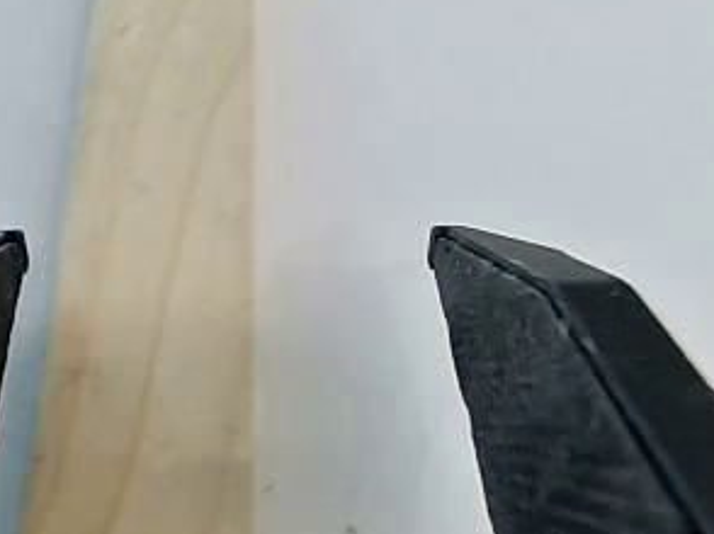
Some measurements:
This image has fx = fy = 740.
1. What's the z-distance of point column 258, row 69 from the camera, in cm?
12.9
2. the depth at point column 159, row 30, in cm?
11.3
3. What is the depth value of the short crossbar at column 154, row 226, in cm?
10.1
